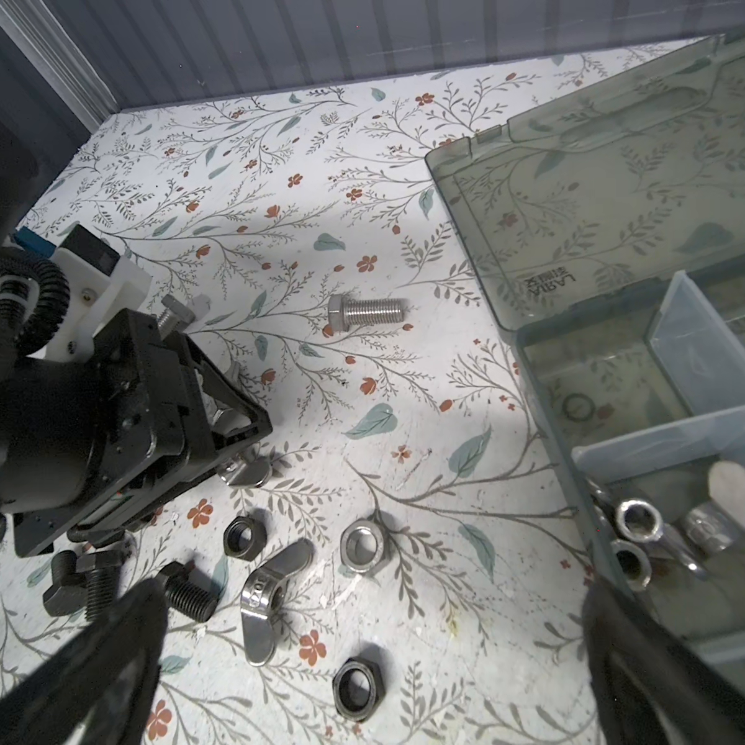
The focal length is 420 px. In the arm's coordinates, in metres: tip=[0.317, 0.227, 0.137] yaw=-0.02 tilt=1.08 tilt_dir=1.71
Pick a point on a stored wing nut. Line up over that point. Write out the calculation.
Stored wing nut: at (723, 510)
Where the gripper would land: (446, 632)
Offset right in the image: about 0.120 m
Offset up in the image: about 0.037 m
Image right, in the arm's axes = (cos(yaw), sin(yaw)) = (cos(-0.02), sin(-0.02)) = (1.000, -0.020)
Image up, in the arm's axes = (-sin(yaw), cos(yaw)) = (0.020, 1.000)
Move = offset right * image right + offset up * image up = 0.120 * (1.000, -0.020) + 0.037 * (0.020, 1.000) = (0.121, 0.035) m
New position = tip + move = (0.317, 0.227) + (0.121, 0.035) = (0.438, 0.262) m
Length of the move = sqrt(0.121^2 + 0.035^2) = 0.126 m
Lined up already (within 0.02 m)? 0.126 >= 0.02, so no
